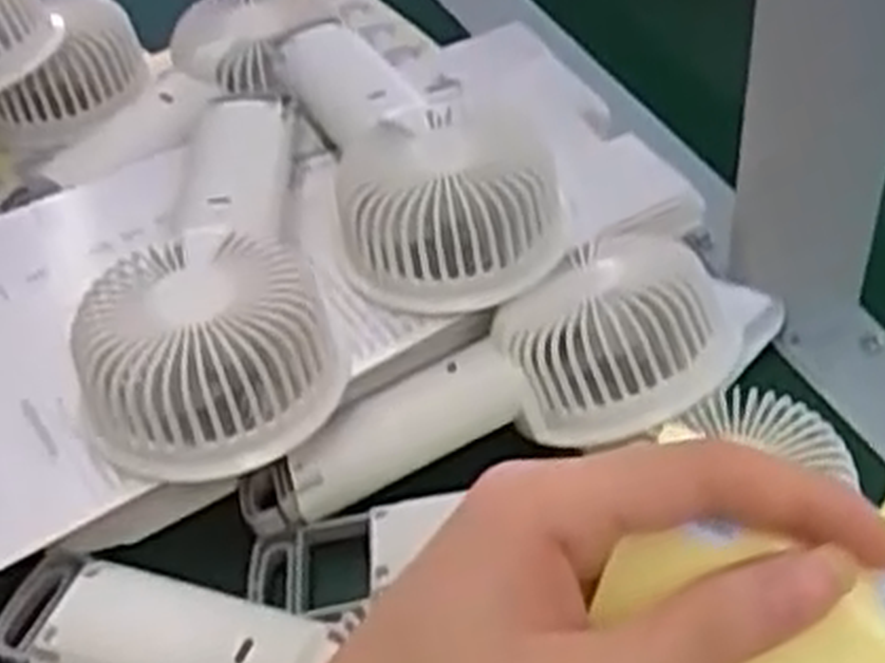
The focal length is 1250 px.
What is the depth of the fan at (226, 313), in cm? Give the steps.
Edge pixels: (218, 101), (218, 480)
Real size: about 13.8 cm
Size in the image = 480 - 101 = 379 px
Depth = focal length * real size / size in the image = 1250 * 13.8 / 379 = 45.5 cm
